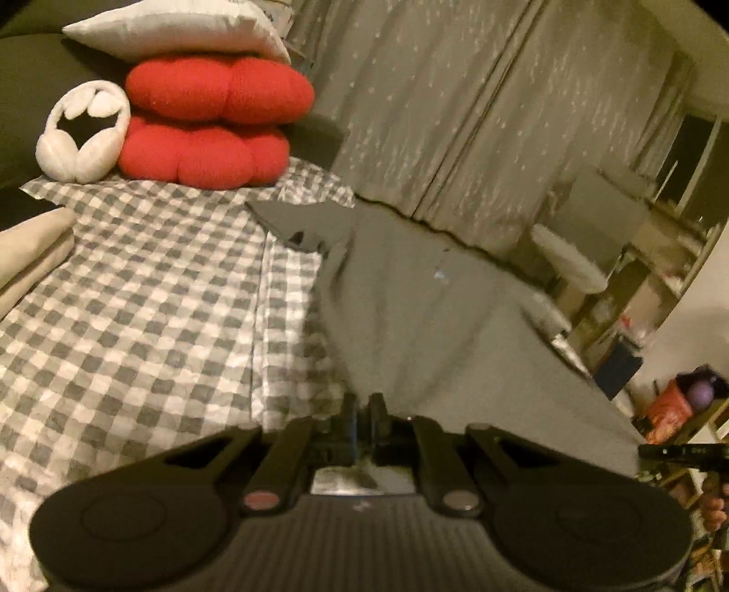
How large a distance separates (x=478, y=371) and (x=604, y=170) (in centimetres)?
197.2

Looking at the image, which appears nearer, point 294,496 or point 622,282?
point 294,496

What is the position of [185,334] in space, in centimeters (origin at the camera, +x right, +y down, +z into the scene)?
(-16.0, 1.2, 28.2)

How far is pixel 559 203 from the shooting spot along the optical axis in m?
1.66

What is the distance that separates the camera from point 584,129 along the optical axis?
1625 mm

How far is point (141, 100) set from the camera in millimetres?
377

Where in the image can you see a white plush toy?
(81, 131)

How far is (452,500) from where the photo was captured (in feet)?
0.20

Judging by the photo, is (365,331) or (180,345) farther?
(365,331)

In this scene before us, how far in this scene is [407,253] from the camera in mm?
567

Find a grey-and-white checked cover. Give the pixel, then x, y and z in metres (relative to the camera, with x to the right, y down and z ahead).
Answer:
[136, 318], at (-0.210, -0.003, 0.270)

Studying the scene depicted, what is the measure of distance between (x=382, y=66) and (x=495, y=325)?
1787 millimetres

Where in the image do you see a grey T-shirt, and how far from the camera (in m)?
[437,328], 0.432 m

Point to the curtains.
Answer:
(456,104)

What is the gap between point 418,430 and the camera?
0.10 m

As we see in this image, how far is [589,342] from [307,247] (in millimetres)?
2040

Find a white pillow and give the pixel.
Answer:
[177,32]

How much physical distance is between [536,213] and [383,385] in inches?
87.01

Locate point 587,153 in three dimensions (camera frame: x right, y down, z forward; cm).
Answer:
(153.6, -114.3, 172.0)

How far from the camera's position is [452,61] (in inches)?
59.05

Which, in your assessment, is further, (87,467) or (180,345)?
(180,345)

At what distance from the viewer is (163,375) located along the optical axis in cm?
24.3
